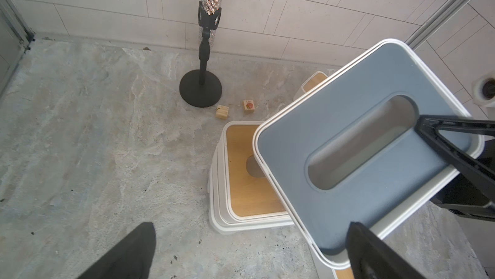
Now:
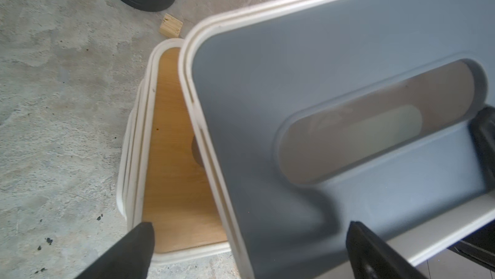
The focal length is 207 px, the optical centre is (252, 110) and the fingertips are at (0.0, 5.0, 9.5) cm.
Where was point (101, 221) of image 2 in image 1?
[201, 244]
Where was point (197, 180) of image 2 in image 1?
[251, 183]
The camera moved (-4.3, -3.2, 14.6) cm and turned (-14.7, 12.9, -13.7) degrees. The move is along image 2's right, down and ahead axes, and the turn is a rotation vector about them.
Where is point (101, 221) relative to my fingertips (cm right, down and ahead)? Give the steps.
In image 1: (201, 244)
Lens distortion: small, but non-square pixels can throw off triangulation
Estimated depth ≈ 25.2 cm
Right of the camera ≈ -18.3 cm
Down from the camera ≈ 12.6 cm
Offset = (right, down, depth) − fingertips = (-18.3, 12.6, 25.2) − (0.0, 5.0, 9.5) = (-18.3, 7.6, 15.7) cm
Between the fingers? no
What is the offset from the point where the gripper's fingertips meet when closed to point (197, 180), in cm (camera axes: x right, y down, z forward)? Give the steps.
In image 1: (251, 183)
Lens distortion: small, but non-square pixels can throw off triangulation
Estimated depth ≈ 12.4 cm
Right of the camera ≈ -3.3 cm
Down from the camera ≈ 3.9 cm
Offset = (right, down, depth) − fingertips = (-3.3, 3.9, 12.4) − (0.0, 5.0, 9.5) = (-3.3, -1.1, 2.9) cm
Between the fingers? no
